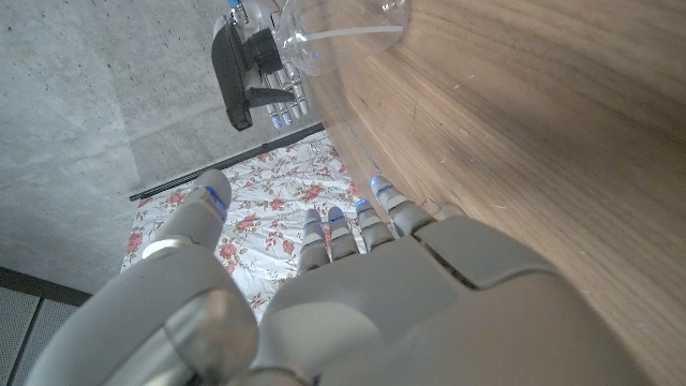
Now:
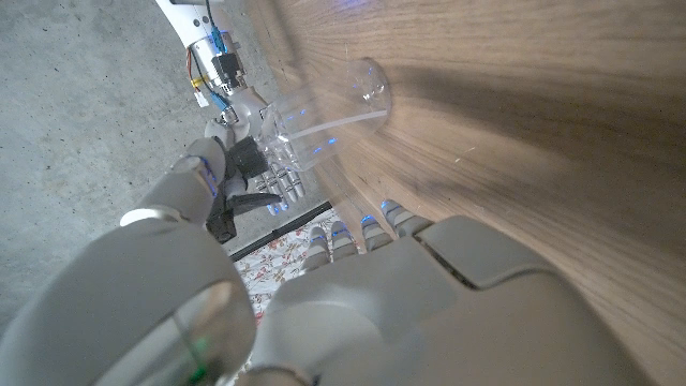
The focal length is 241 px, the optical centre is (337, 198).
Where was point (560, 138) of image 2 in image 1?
[540, 74]
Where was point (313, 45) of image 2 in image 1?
out of view
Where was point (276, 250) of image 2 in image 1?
[265, 163]
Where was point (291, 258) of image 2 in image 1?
[279, 173]
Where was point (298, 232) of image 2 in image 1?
[288, 149]
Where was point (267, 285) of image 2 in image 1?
[255, 194]
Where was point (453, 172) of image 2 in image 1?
[451, 98]
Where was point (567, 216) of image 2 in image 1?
[527, 141]
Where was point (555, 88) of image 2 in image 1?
[549, 27]
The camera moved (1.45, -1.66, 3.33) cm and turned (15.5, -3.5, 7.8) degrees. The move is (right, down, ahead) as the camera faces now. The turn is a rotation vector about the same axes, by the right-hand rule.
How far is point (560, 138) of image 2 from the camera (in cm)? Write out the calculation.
In image 1: (540, 74)
Lens distortion: small, but non-square pixels can throw off triangulation
Estimated depth ≈ 10.6 cm
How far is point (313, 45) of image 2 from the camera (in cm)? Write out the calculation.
In image 1: out of view, so can't triangulate
Estimated depth ≈ 33.6 cm
